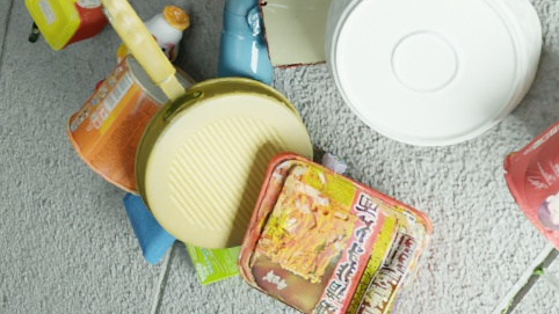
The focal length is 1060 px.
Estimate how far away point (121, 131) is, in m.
1.178
